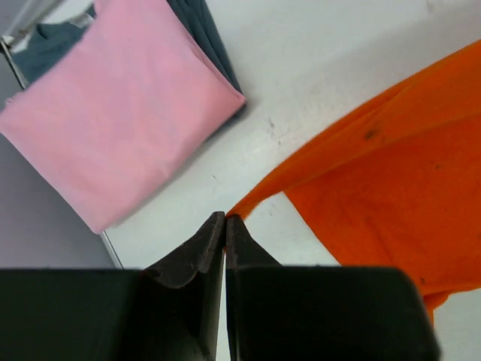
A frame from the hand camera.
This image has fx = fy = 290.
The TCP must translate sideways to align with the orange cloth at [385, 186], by 158 millimeters right.
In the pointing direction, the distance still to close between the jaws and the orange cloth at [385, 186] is 111 millimeters.
